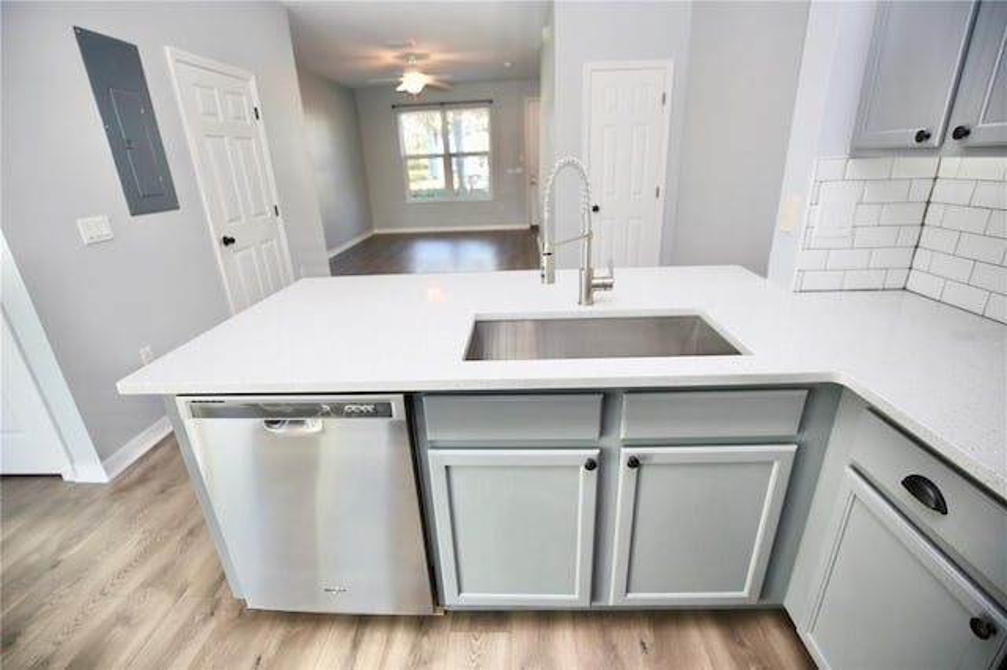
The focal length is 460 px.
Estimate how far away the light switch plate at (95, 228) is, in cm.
216.2
